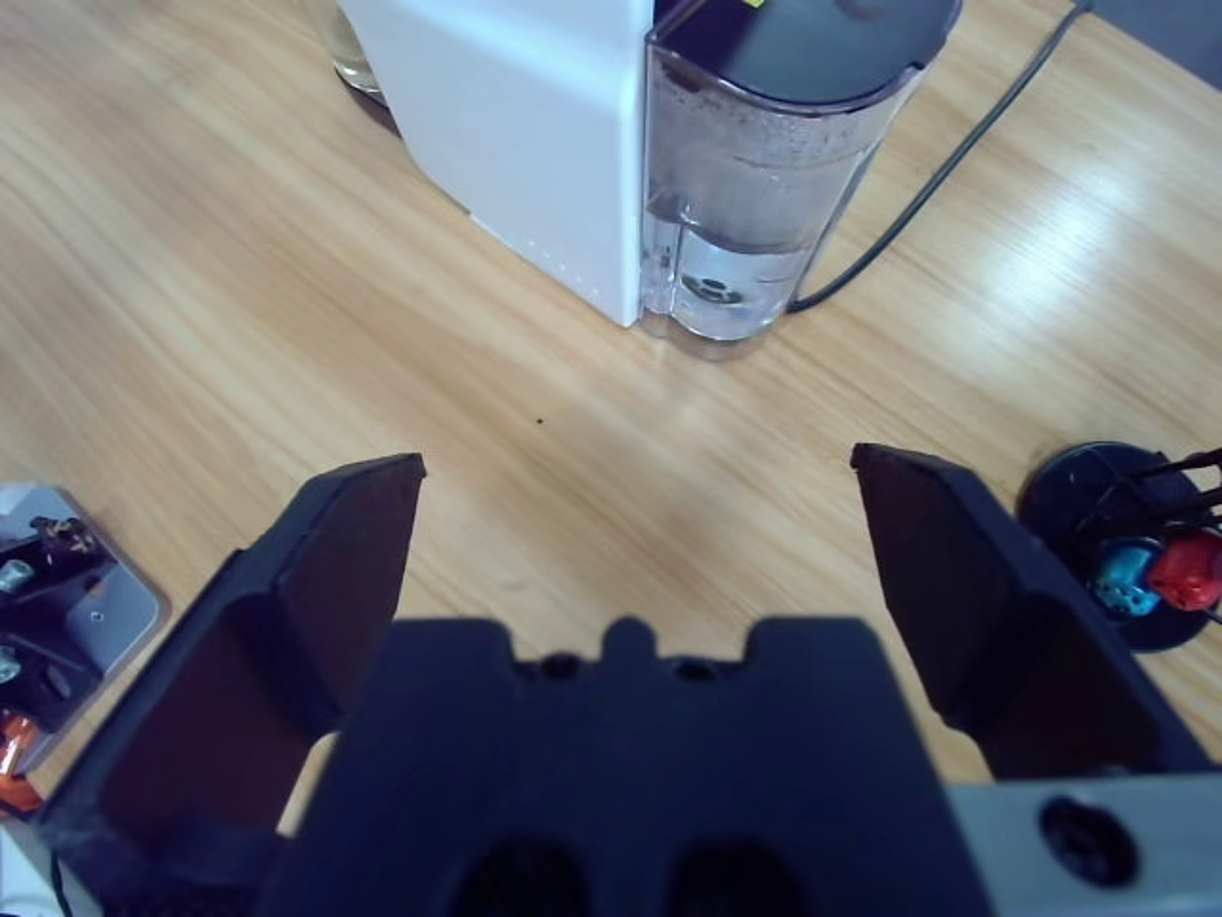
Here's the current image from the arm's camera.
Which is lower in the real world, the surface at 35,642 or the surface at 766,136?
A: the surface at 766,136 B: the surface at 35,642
B
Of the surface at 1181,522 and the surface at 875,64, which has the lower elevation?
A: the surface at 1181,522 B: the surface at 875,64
A
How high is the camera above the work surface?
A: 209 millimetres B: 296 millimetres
B
